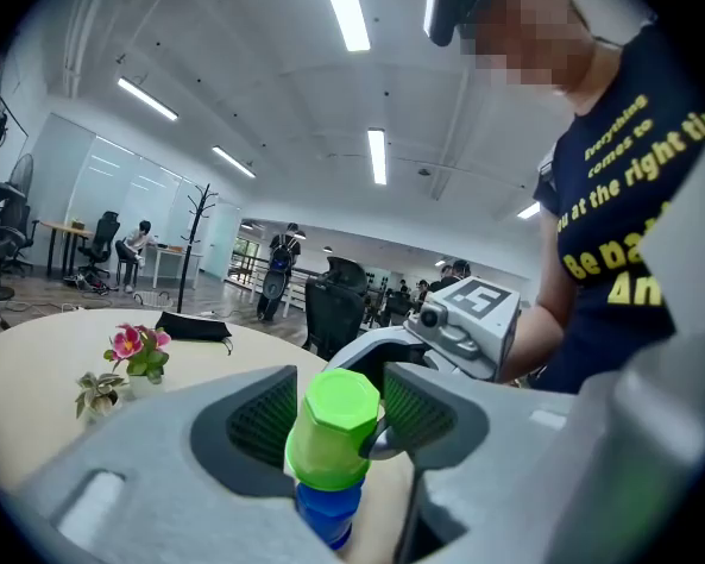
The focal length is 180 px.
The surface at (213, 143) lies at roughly 3.07 meters from the camera.
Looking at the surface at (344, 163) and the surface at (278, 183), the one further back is the surface at (278, 183).
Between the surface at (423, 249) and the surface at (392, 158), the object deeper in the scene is the surface at (423, 249).
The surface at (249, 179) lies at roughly 4.63 meters from the camera.
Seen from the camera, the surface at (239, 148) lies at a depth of 3.34 meters.
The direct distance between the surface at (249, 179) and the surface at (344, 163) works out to 3.18 meters.
